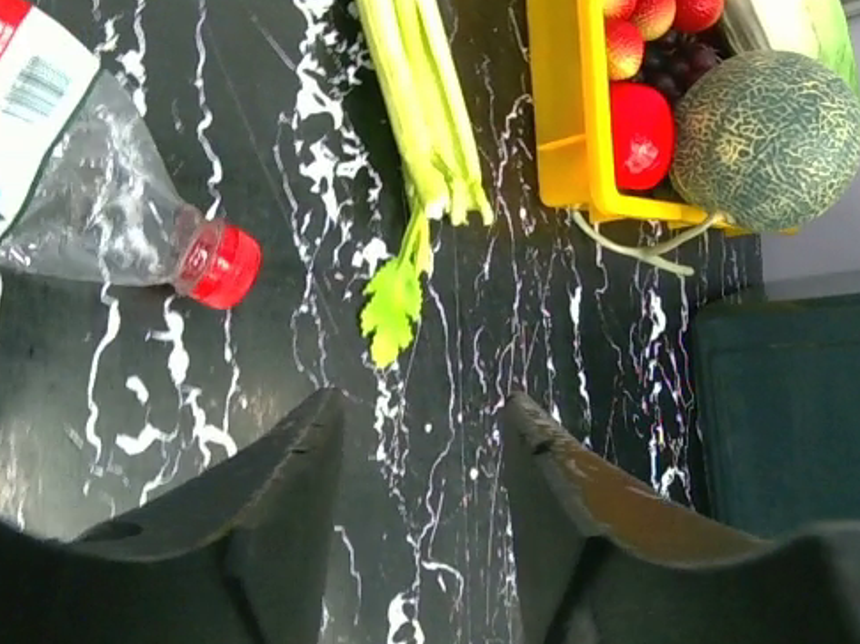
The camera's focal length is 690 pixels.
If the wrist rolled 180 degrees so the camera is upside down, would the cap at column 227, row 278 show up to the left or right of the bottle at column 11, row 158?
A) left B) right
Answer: A)
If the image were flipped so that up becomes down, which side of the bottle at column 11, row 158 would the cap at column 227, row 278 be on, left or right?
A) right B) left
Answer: A)
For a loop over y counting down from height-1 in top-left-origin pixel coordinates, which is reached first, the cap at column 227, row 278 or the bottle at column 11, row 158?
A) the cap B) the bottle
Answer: A)
